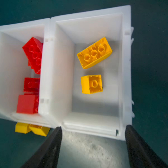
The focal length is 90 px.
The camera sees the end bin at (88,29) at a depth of 15.3 cm.
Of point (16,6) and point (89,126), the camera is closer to point (89,126).
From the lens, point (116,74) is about 18.3 cm away.
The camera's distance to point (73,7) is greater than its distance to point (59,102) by 5.1 cm.
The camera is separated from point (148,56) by 16.8 cm.
